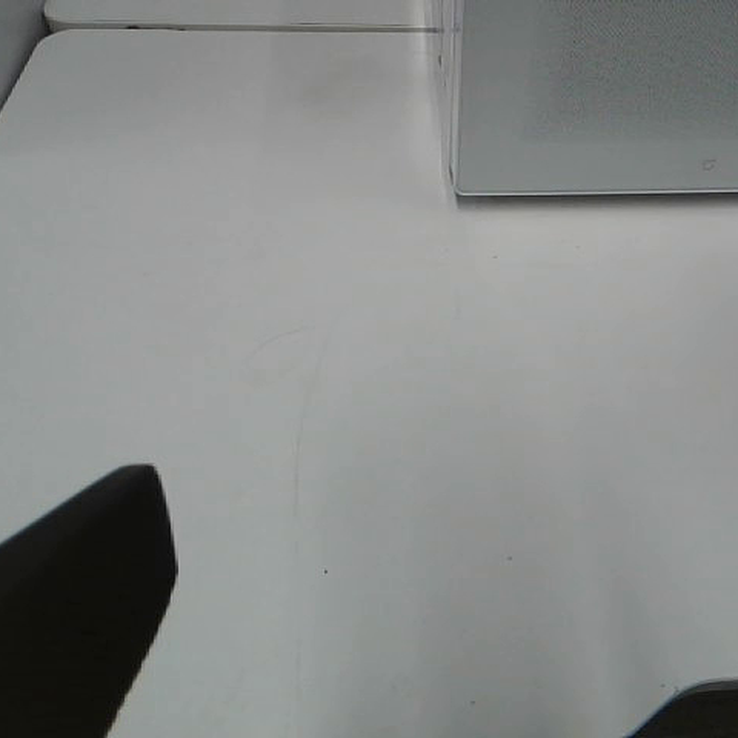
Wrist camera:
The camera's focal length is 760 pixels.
left or right for the white boxy microwave oven
Answer in JSON.
Answer:
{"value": "right"}
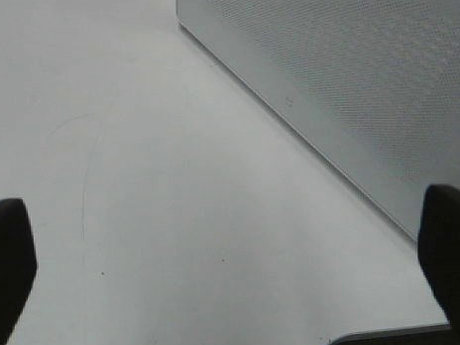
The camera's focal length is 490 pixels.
left or right for the white boxy microwave oven
Answer in JSON.
Answer:
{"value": "right"}
